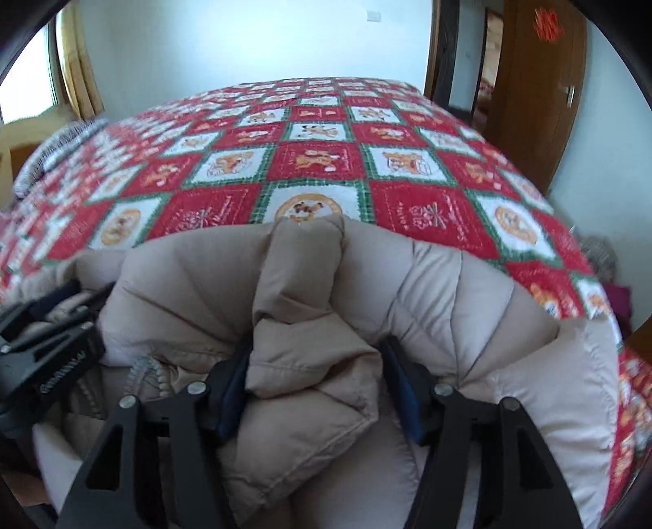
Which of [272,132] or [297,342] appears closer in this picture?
[297,342]

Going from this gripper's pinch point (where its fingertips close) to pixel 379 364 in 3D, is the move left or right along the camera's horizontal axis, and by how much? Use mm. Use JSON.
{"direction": "right", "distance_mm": 23}

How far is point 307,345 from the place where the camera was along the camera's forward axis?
9.2 cm

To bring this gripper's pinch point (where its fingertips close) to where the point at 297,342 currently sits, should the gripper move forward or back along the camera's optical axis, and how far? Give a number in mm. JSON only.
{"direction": "back", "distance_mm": 36}

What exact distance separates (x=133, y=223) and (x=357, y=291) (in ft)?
0.778

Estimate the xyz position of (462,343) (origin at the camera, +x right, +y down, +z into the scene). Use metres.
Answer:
(0.068, 0.032, 0.102)

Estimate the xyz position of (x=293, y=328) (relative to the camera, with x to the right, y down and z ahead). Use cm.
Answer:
(-1.1, 2.1, 9.9)

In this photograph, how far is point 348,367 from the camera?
0.091m

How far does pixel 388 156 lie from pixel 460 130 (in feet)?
0.815

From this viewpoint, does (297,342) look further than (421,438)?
Yes

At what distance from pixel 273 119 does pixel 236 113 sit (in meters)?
0.121

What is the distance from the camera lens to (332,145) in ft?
0.923

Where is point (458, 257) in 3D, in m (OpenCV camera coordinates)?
(0.075, -0.009, 0.120)

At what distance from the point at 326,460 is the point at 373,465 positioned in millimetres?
24

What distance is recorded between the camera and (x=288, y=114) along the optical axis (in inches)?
14.77

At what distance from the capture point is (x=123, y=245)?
0.185 metres

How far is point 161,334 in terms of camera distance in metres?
0.098

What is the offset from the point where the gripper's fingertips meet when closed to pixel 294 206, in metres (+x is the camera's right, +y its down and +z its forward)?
(-0.023, -0.095, 0.076)

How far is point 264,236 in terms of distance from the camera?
0.119m

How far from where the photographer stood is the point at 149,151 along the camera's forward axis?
1.082 ft

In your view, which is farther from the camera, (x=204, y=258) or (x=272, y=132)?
(x=272, y=132)

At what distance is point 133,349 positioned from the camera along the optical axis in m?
0.095

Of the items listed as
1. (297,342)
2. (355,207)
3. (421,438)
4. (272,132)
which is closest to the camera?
(421,438)

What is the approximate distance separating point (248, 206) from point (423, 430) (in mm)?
205

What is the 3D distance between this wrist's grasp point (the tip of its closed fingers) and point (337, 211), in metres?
0.114

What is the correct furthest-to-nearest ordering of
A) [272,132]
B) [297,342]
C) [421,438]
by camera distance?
[272,132]
[297,342]
[421,438]
